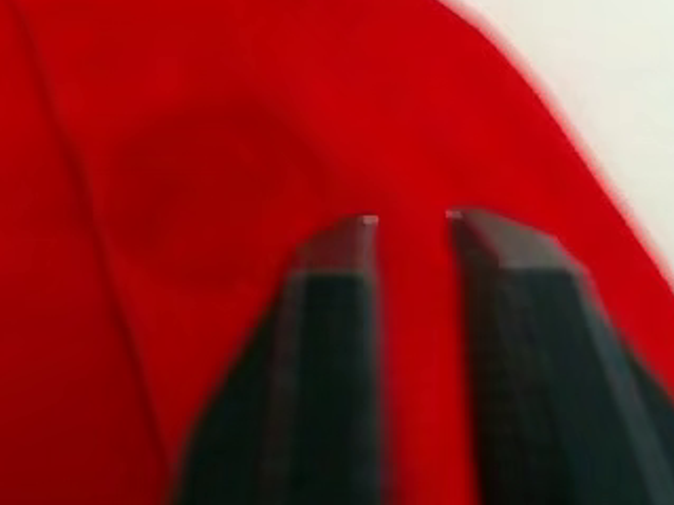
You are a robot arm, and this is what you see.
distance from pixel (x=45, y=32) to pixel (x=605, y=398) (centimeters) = 12.3
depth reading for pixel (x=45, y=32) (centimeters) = 15.0
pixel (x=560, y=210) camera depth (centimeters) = 13.9
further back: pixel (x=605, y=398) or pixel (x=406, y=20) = pixel (x=406, y=20)
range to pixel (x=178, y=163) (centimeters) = 14.1
